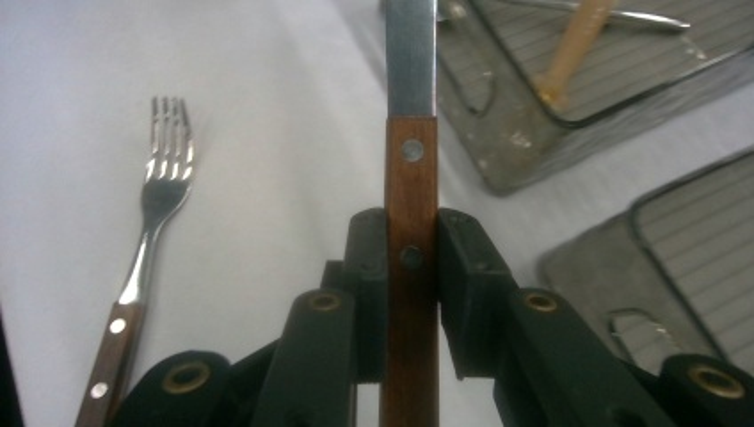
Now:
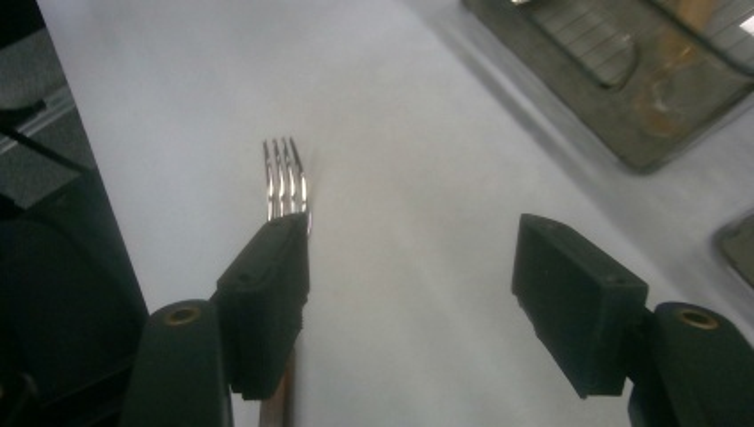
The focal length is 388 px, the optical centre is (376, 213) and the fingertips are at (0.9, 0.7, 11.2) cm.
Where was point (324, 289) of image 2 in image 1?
[189, 253]
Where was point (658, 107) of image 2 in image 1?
[508, 138]
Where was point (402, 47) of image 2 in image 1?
[317, 36]
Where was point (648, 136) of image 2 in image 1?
[501, 162]
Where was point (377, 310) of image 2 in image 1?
[239, 281]
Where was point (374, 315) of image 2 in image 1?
[234, 286]
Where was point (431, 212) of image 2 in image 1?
[309, 197]
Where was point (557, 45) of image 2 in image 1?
[446, 71]
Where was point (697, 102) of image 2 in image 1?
[533, 141]
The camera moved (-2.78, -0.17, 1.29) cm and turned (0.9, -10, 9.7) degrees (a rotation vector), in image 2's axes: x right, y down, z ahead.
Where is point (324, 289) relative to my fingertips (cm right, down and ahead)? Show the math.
Same point in image 1: (189, 253)
Lens distortion: small
Without the rotation = (189, 253) rotated by (-0.9, 10, -9.7) degrees = (275, 280)
Shift in x = 275 - 324 = -49 px
Pixels from centre = 275 - 376 = -101 px
Depth = (focal length * move right - pixels from centre * move ahead) / shift = (388 * (-2.78) - (-101) * 1.29) / (-49) = (-1078.64 - (-130.29)) / (-49) = -948.35 / (-49) = 19.4 cm
Right of the camera = (x - centre x) * depth / focal length = (324 - 376) * 19.4 / 388 = -2.6 cm
Down from the camera = (y - centre y) * depth / focal length = (289 - 213) * 19.4 / 388 = 3.8 cm
Offset = (right, down, depth) - fingertips = (-2.6, 3.8, 19.4) - (0.9, 0.7, 11.2) = (-3.5, 3.1, 8.2) cm
If I closed now, would that point be between the fingertips? no
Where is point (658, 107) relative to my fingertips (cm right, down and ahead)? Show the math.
Same point in image 1: (508, 138)
Lens distortion: small
Without the rotation = (508, 138) rotated by (-0.9, 10, -9.7) degrees = (573, 110)
Shift in x = 573 - 658 = -85 px
Pixels from centre = 573 - 376 = 197 px
Depth = (focal length * move right - pixels from centre * move ahead) / shift = (388 * (-2.78) - 197 * 1.29) / (-85) = (-1078.64 - 254.13) / (-85) = -1332.77 / (-85) = 15.7 cm
Right of the camera ~ 11.6 cm
Down from the camera ~ -4.3 cm
Offset = (right, down, depth) - fingertips = (11.6, -4.3, 15.7) - (0.9, 0.7, 11.2) = (10.7, -5.0, 4.5) cm
If I closed now, would that point be between the fingertips? no
